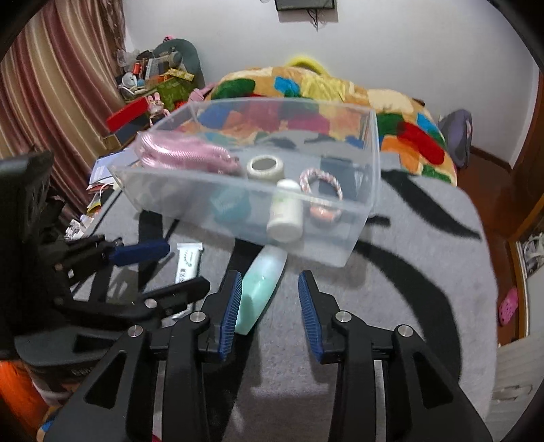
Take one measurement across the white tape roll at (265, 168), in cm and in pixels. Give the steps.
Physical size ≈ 3.9 cm
Opposite edges: (247, 164), (284, 172)
Size in the image = sqrt((284 - 247)^2 + (172 - 164)^2) = 38 px
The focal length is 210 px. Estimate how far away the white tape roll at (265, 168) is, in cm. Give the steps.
Distance from the camera = focal length * physical size / size in the image = 210 * 3.9 / 38 = 21.6 cm
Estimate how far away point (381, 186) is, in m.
0.204
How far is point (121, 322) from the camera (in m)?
0.083
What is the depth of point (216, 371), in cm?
11.9
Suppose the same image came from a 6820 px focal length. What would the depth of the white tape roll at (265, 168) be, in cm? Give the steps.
Distance from the camera = focal length * physical size / size in the image = 6820 * 3.9 / 38 = 699.9 cm
